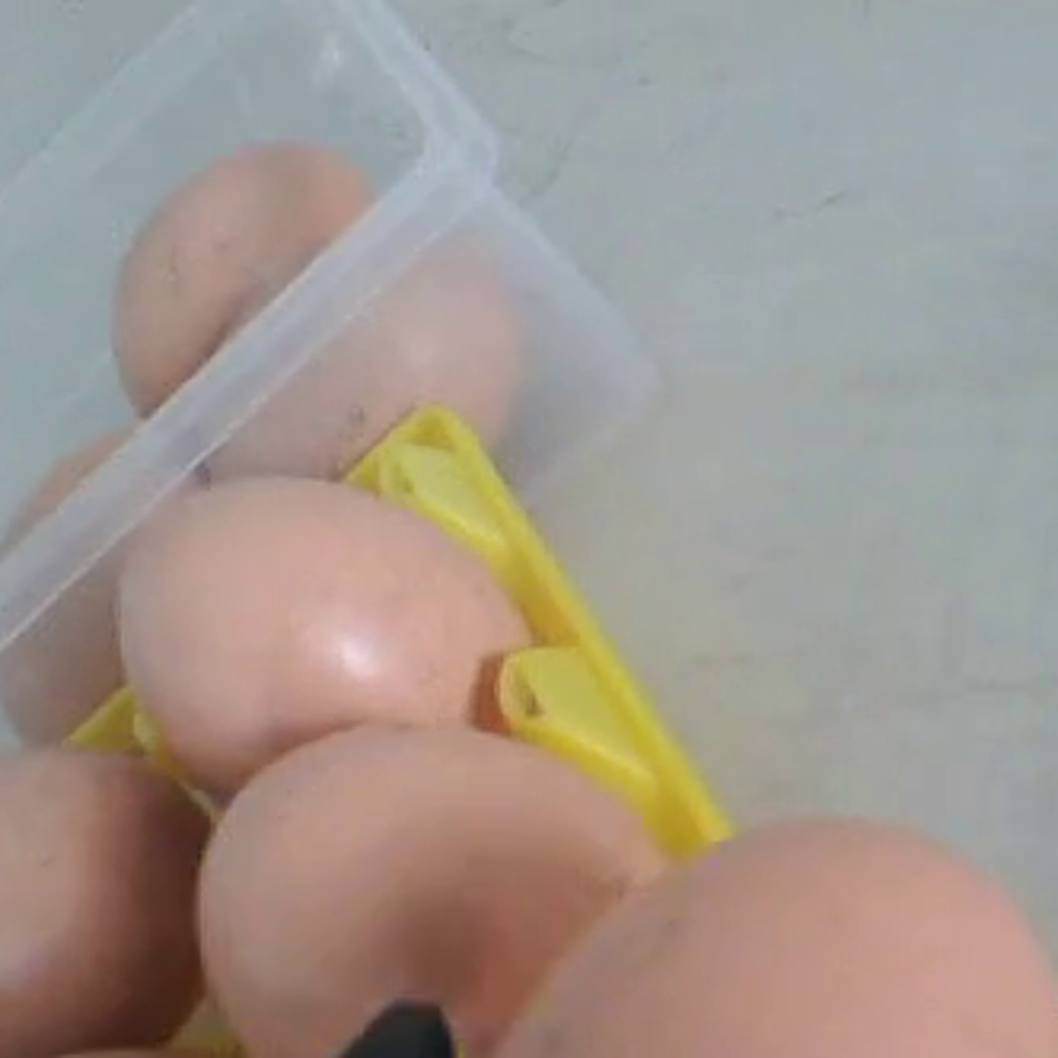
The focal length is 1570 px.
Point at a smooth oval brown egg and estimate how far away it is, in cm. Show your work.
Pixel: (294, 613)
Opposite edges: (129, 668), (479, 558)
Apparent size = sqrt((479 - 129)^2 + (668 - 558)^2) = 367 px
Actual size ≈ 4.1 cm
Depth = focal length * actual size / apparent size = 1570 * 4.1 / 367 = 17.5 cm
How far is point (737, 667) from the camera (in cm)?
22.0
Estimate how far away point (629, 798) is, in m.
0.168
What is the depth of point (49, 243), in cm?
40.0
